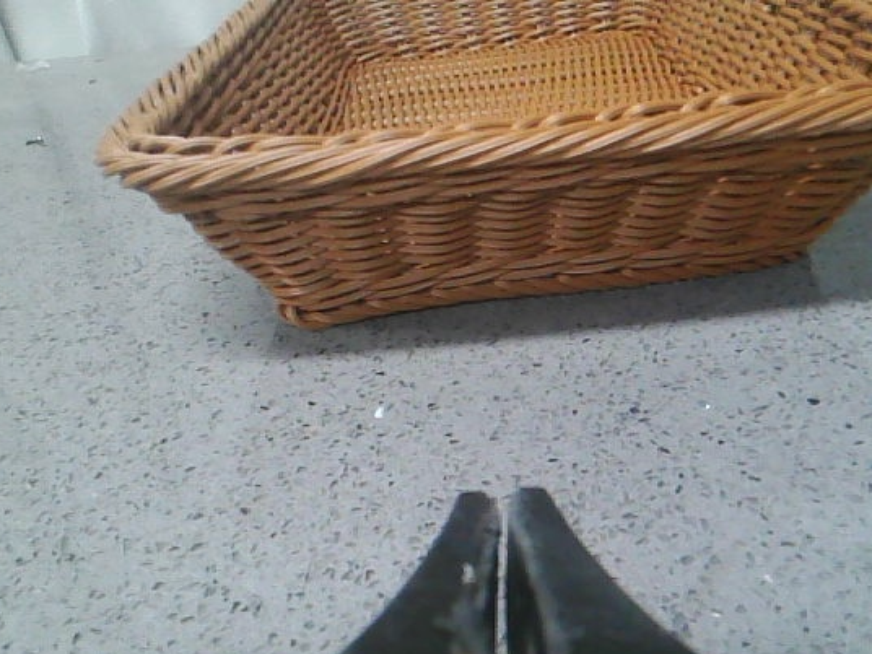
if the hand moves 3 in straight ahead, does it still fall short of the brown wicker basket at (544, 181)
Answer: Yes
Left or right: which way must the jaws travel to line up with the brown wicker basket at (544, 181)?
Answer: right
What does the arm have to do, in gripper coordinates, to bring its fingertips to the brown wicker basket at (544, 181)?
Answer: Right: 0.6 in, up: 1.6 in, forward: 4.4 in
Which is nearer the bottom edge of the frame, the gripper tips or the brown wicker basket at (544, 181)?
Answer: The gripper tips
